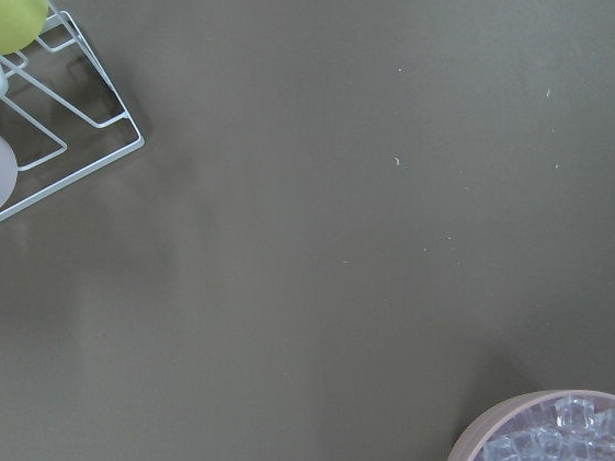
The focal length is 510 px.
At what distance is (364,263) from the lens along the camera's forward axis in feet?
1.492

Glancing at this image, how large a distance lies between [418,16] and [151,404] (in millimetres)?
424

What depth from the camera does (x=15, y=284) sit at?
42.2cm

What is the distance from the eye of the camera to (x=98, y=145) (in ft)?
1.447

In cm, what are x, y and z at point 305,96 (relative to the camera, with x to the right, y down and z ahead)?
(-0.2, -12.2, 46.7)

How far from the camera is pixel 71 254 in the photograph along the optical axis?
43.0 cm

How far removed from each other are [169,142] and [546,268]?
0.362 meters

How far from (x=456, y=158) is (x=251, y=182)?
191 millimetres

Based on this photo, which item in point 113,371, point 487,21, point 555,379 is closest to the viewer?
point 113,371

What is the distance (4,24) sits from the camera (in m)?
0.339

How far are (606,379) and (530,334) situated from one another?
86 mm

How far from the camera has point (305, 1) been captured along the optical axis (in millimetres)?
477

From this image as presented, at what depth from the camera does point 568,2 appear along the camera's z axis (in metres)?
0.506

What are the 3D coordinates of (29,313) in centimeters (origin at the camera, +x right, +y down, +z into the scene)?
(-23.0, 6.9, 42.0)

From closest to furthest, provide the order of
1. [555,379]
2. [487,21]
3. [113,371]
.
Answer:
1. [113,371]
2. [555,379]
3. [487,21]

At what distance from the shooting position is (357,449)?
43.6 centimetres

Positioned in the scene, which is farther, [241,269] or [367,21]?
[367,21]

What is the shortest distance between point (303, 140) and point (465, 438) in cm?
28.2

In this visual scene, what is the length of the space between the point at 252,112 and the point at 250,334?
0.647 ft

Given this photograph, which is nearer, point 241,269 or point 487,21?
point 241,269

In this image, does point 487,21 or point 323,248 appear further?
point 487,21

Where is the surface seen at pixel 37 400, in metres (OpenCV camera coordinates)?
(-0.220, 0.139, 0.413)

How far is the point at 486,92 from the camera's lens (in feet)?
1.594
